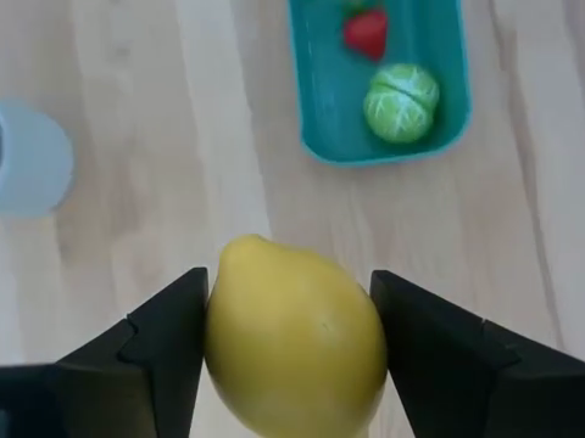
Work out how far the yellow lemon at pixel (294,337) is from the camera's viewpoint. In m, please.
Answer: 0.08 m
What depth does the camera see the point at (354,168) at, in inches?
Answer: 12 in
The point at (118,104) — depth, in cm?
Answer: 33 cm
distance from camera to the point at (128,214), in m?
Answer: 0.32 m
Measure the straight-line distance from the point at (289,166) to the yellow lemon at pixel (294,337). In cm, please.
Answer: 24 cm
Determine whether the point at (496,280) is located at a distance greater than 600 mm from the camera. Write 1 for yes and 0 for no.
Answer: 0
